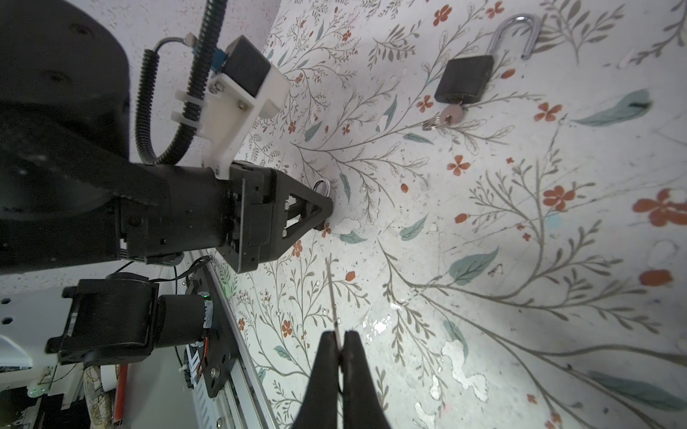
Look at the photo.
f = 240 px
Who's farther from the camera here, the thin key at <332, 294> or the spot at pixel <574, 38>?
The thin key at <332, 294>.
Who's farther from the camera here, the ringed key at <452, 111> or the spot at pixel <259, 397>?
The spot at pixel <259, 397>.
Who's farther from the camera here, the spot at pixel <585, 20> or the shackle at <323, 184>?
The shackle at <323, 184>.
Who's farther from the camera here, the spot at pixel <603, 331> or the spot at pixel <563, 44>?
The spot at pixel <563, 44>.
